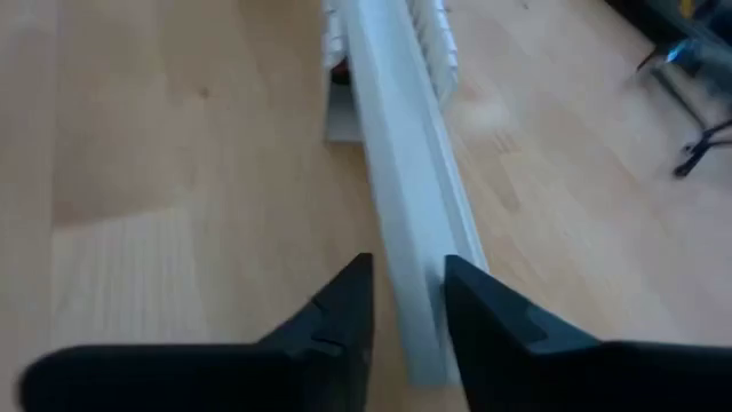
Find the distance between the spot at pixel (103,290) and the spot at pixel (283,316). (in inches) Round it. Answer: Around 2 inches
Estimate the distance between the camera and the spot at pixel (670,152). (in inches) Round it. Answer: Around 9 inches
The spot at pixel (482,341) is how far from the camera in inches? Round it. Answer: Around 3 inches
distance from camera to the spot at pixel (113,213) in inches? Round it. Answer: Around 5 inches
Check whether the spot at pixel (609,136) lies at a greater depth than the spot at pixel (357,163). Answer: Yes
